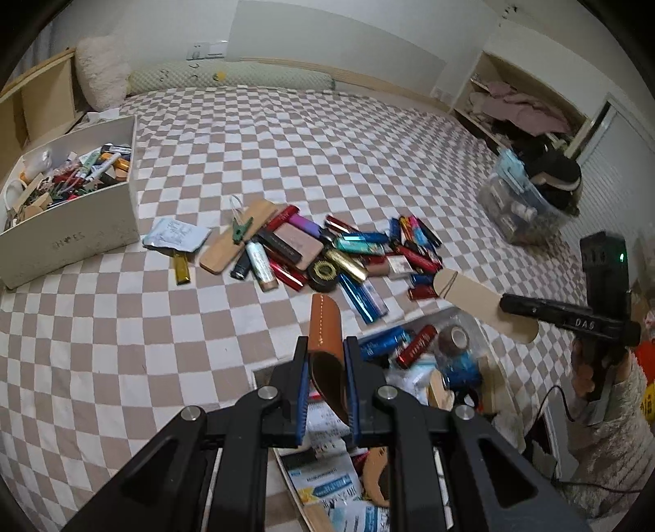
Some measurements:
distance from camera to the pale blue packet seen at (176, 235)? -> About 32.3cm.
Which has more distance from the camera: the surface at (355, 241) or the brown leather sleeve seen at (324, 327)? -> The surface at (355, 241).
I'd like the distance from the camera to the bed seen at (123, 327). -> About 23.6cm.
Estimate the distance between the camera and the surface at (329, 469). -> About 20.7cm.
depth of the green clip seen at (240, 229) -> About 35.8cm.
